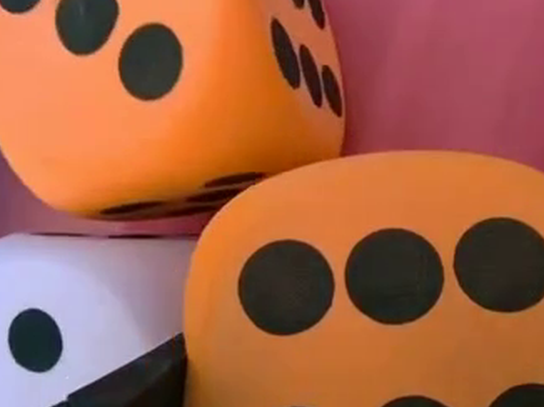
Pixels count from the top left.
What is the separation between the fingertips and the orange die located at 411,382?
It's 0.022 meters.
